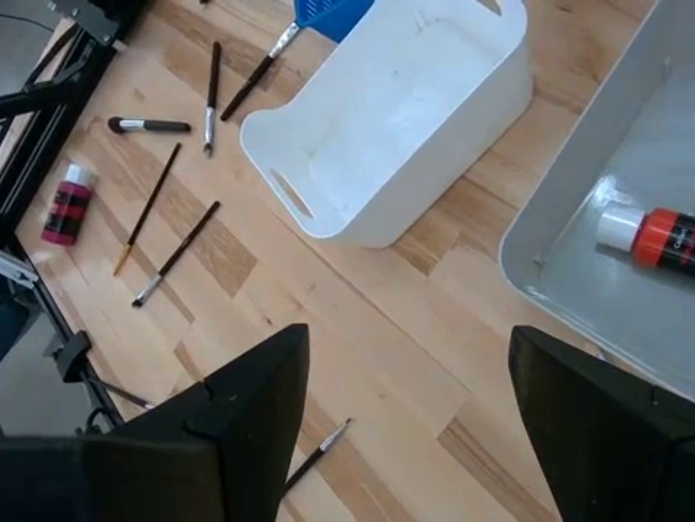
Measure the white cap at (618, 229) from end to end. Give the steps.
Actual size ≈ 2.5 cm
Endpoints: (612, 247), (626, 207)
Size in the image = √((626 - 612)² + (247 - 207)²) = 42 px
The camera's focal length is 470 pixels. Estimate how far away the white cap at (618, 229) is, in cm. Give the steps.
Depth = focal length × actual size / size in the image = 470 × 2.5 / 42 = 28.0 cm
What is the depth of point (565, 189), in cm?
28.6
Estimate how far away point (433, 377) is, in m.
0.346
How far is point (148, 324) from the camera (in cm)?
50.1
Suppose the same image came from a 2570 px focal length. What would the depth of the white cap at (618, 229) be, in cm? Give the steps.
Depth = focal length × actual size / size in the image = 2570 × 2.5 / 42 = 153.0 cm
